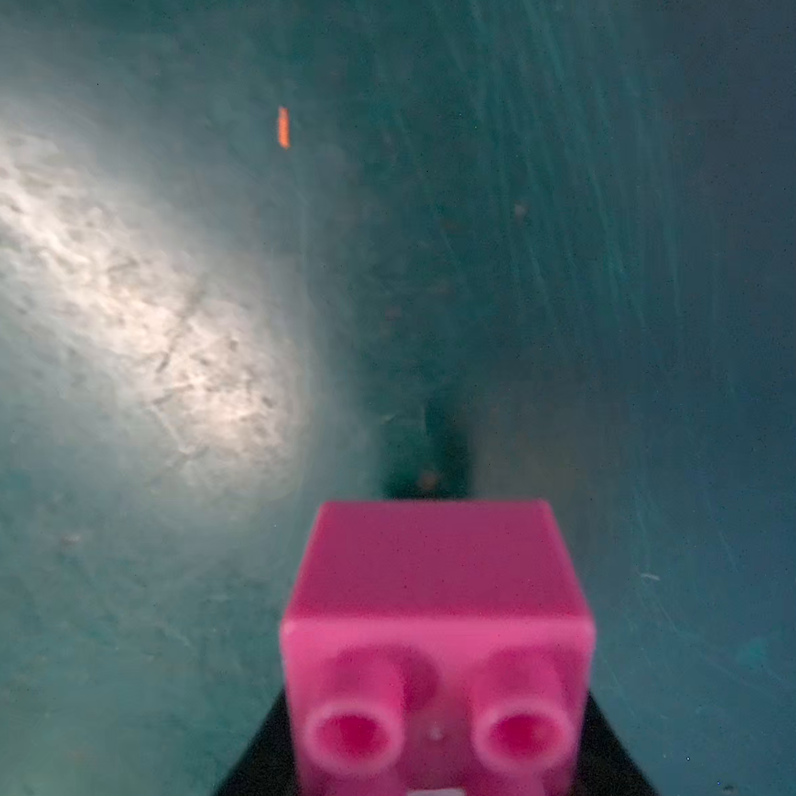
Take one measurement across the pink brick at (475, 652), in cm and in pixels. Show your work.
Real size ≈ 4.2 cm
Edges: (281, 652), (592, 652)
Size in the image = 592 - 281 = 311 px
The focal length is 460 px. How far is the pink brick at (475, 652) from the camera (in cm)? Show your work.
Distance = focal length * real size / size in the image = 460 * 4.2 / 311 = 6.2 cm
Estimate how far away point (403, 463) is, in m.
0.116
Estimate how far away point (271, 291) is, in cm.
9.6
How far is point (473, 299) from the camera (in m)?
0.101
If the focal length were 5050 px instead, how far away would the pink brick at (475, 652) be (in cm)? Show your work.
Distance = focal length * real size / size in the image = 5050 * 4.2 / 311 = 68.2 cm
